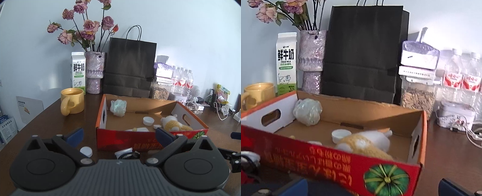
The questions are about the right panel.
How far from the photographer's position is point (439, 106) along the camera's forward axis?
58.5 cm

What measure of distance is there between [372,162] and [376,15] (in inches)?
19.08

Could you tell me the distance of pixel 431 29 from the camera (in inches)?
24.34

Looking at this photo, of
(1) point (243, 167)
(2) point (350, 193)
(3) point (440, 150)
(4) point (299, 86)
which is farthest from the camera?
(4) point (299, 86)

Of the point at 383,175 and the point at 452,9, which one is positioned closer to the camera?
the point at 383,175

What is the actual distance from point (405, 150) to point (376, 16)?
16.01 inches

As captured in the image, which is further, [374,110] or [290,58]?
[290,58]

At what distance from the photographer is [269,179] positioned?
27.2 centimetres

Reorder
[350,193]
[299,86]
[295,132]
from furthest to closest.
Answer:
[299,86] > [295,132] > [350,193]

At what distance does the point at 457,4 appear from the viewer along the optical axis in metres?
0.563

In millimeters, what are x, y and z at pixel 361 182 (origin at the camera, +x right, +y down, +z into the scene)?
(0, 109, 248)

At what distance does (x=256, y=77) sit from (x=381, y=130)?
850 mm

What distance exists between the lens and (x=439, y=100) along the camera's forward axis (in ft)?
1.927

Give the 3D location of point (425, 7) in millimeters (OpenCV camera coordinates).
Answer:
(207, -312, 607)

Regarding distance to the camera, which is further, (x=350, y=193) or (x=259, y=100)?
(x=259, y=100)

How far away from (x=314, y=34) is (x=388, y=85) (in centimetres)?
30.7

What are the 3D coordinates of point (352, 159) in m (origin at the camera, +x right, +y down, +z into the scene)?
(-0.012, 0.075, 0.241)

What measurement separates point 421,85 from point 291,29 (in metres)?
0.627

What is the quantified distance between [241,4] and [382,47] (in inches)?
37.67

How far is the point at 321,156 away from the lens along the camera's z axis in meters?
0.255

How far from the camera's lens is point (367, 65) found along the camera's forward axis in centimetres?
62.3

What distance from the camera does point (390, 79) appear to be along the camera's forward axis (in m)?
0.595

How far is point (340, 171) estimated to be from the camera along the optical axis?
253 millimetres
